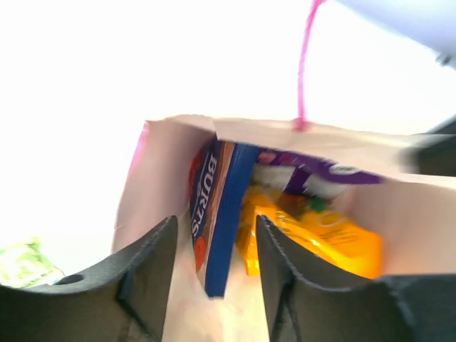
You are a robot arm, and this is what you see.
Q: is the green packet seen at (26, 267) more right than the gripper fingers
Write 1 for yes and 0 for no.
A: 0
Q: how far forward along the gripper's pointing direction is the green packet seen at (26, 267) relative to the finger tips
Tell me briefly.
A: 0.067 m more.
